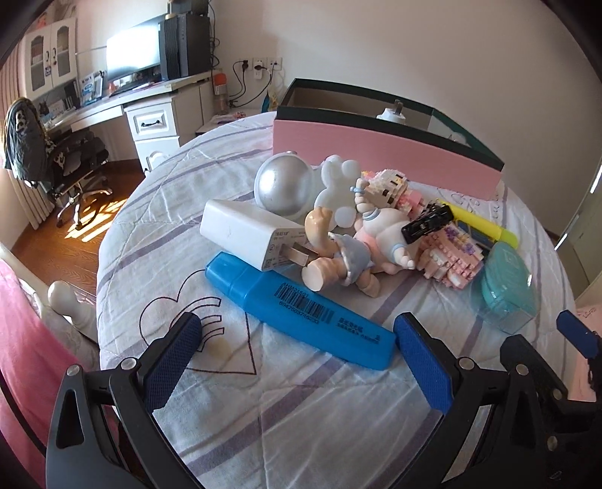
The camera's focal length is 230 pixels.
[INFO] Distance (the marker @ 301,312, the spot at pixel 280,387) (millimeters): 36
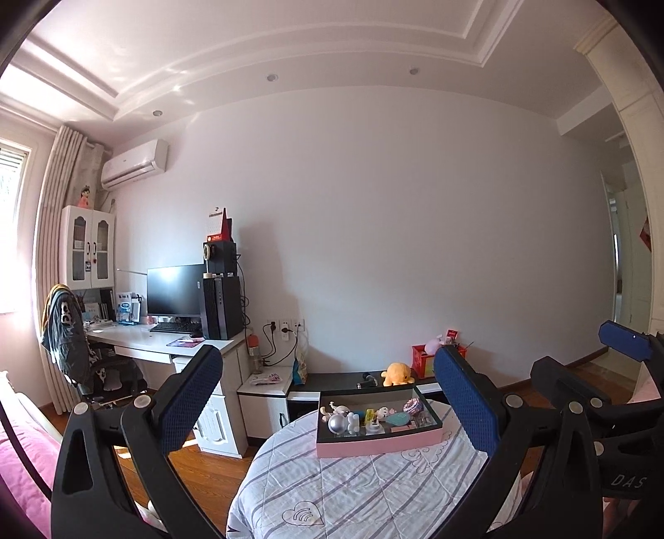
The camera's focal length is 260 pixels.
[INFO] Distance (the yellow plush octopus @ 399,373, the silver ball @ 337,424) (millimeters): 992
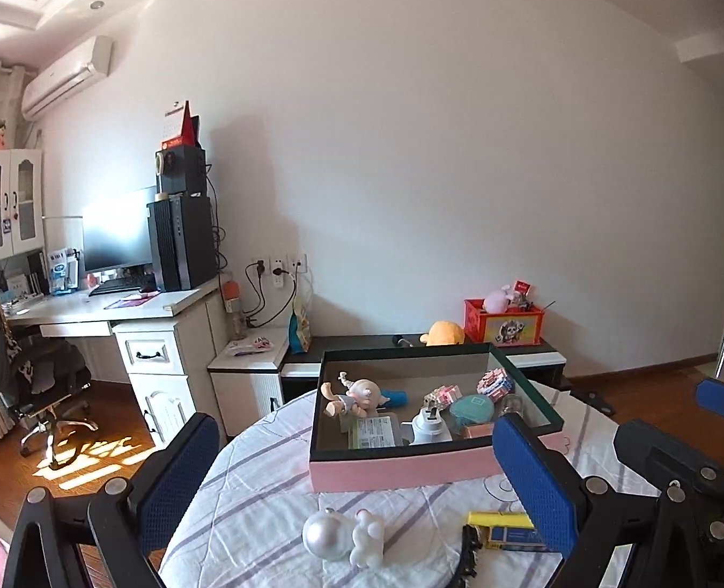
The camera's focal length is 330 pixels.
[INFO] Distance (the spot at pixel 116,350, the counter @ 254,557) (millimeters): 2006
